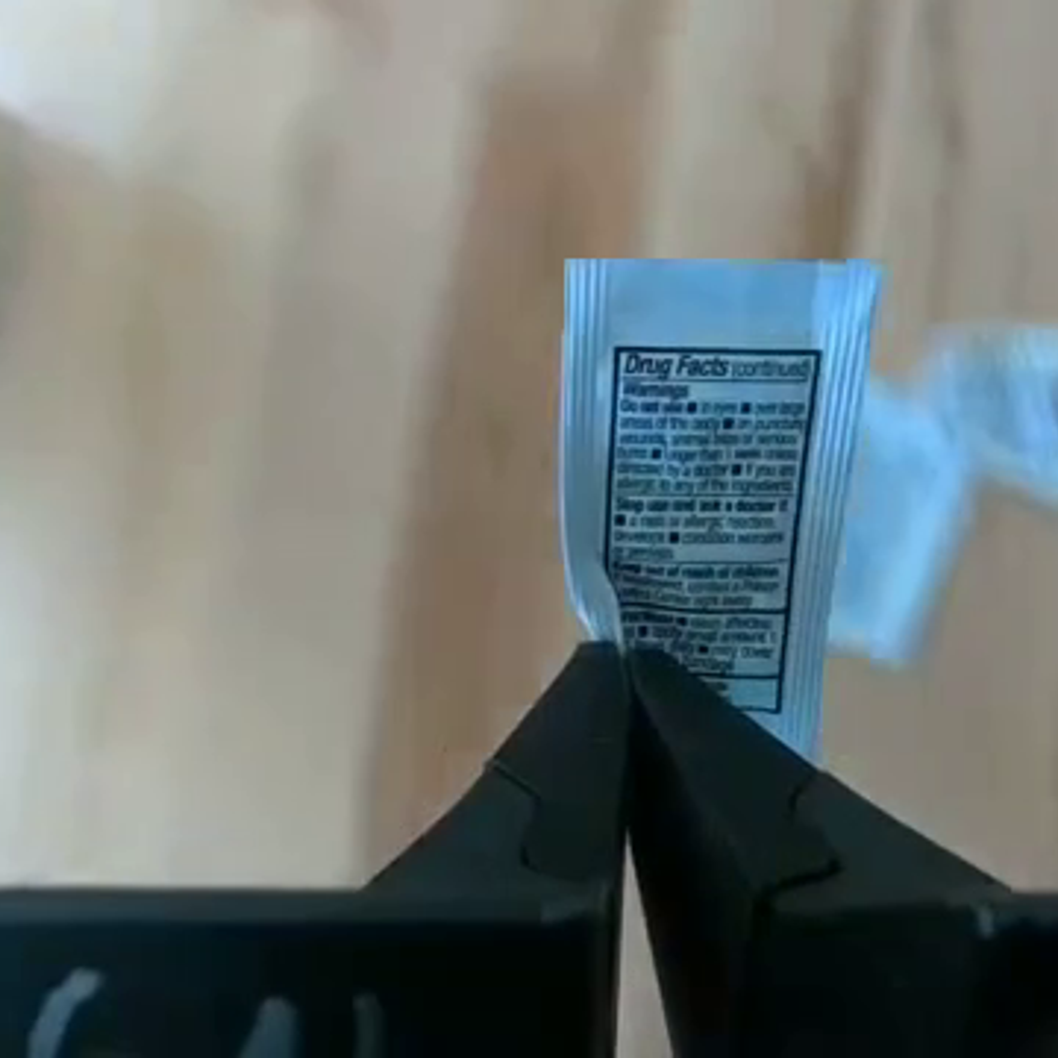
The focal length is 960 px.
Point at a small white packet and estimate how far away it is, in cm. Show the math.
Position in the image: (718, 474)
Opposite edges: (559, 476), (845, 512)
Apparent span = √((845 - 559)² + (512 - 476)²) = 288 px
Real span ≈ 3.1 cm
Distance from the camera = focal length · real span / apparent span = 960 · 3.1 / 288 = 10.3 cm
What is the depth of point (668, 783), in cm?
8.1
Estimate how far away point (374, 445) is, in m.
0.213
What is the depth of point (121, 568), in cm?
22.4
